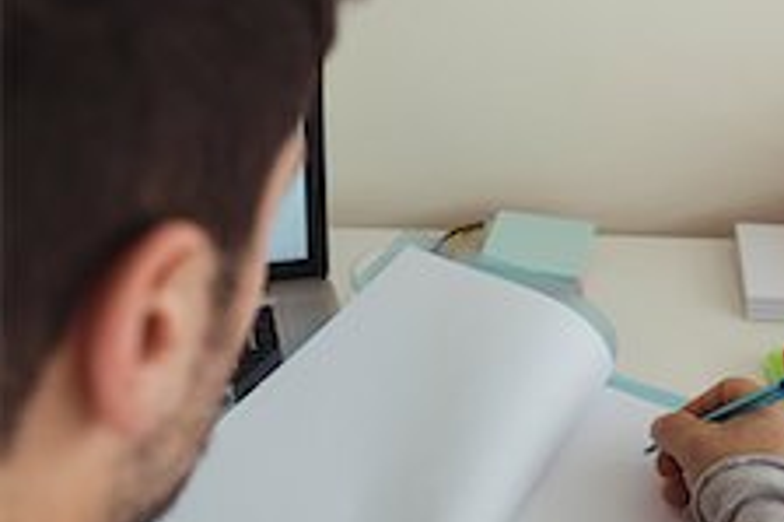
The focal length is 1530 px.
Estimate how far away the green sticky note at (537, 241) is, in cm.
109.0
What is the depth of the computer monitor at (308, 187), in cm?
101.4
